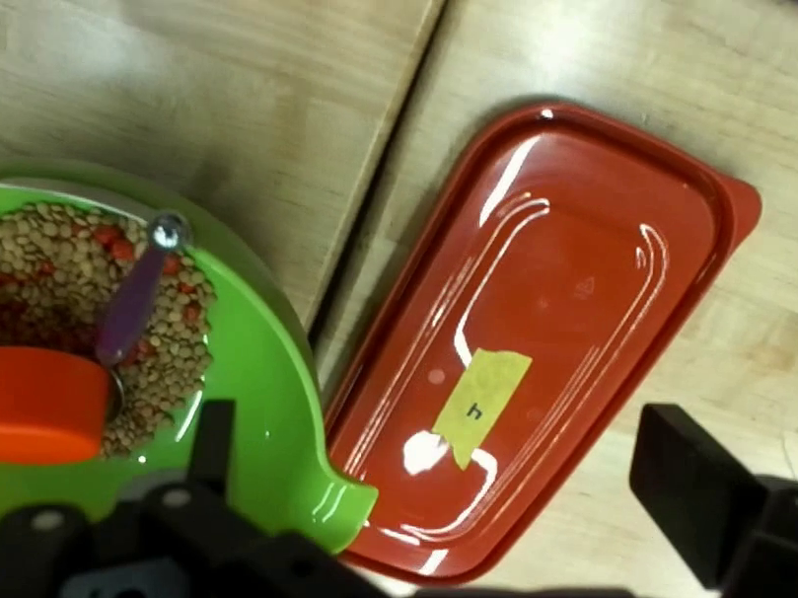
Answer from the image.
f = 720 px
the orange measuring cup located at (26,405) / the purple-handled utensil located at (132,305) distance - 6.5 cm
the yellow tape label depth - 32.8 cm
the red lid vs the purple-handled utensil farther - The red lid
